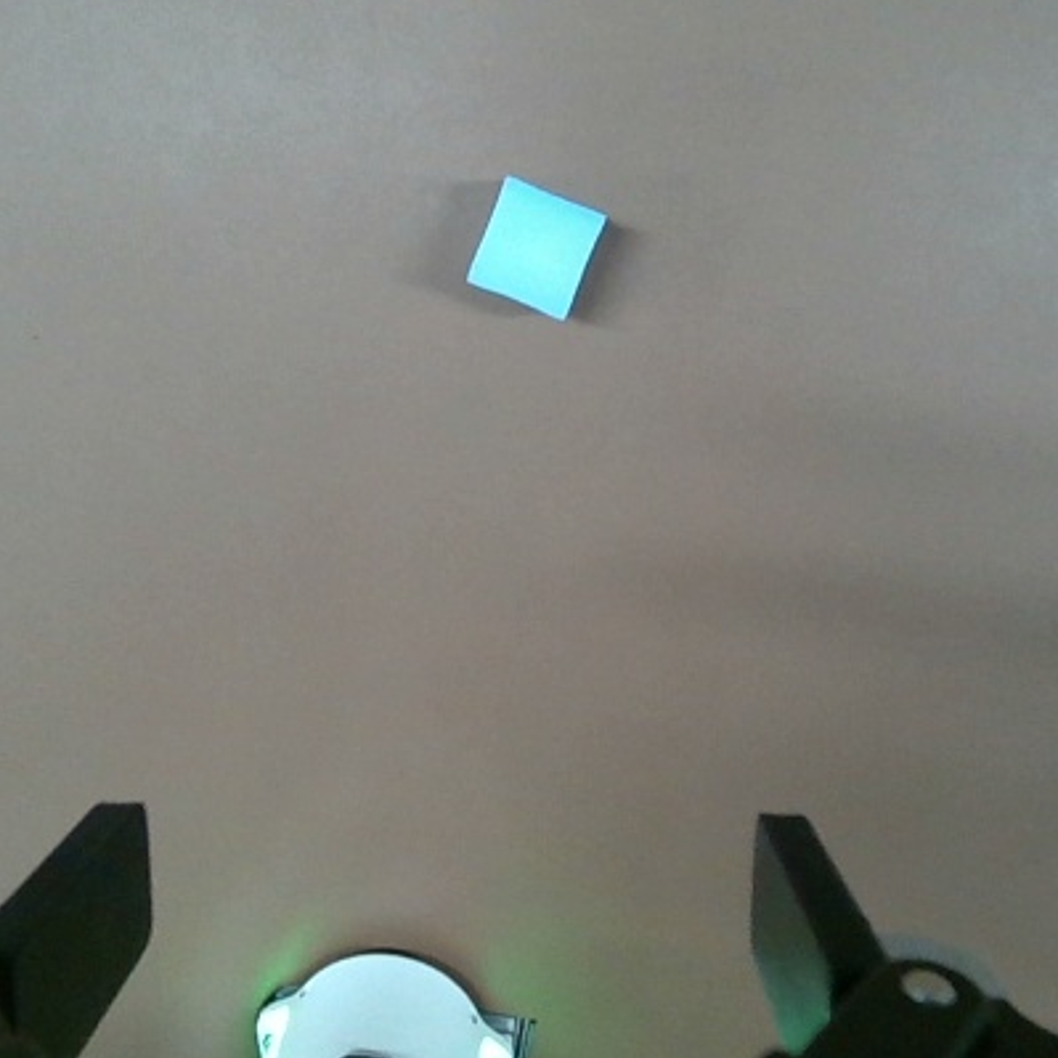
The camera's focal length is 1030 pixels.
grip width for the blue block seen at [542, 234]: 2.3 in
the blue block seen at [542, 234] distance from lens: 22.0 in
